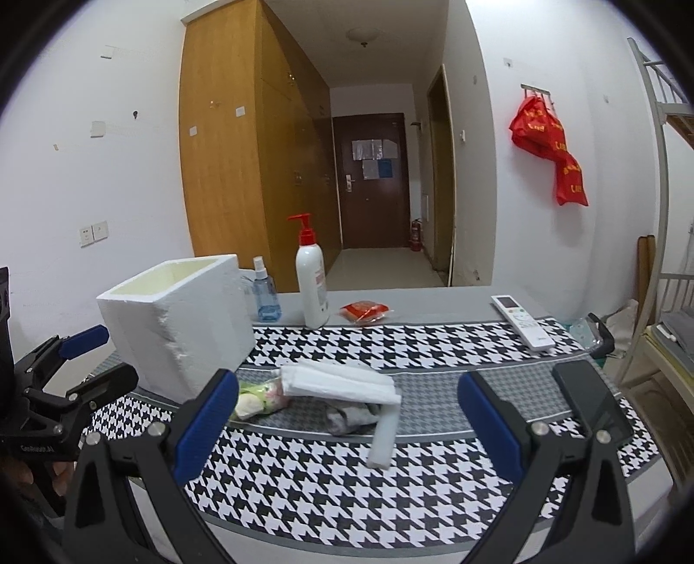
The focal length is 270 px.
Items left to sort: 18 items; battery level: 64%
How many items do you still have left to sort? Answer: I have 18 items left to sort.
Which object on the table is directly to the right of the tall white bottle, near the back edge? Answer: A small shiny red packet is next to the bottle on its right.
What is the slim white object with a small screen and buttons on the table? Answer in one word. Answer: Remote
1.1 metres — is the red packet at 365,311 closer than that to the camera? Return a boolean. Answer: true
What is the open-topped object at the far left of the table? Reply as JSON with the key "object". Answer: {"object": "white foam box"}
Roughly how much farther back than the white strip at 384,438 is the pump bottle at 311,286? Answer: about 0.206 metres
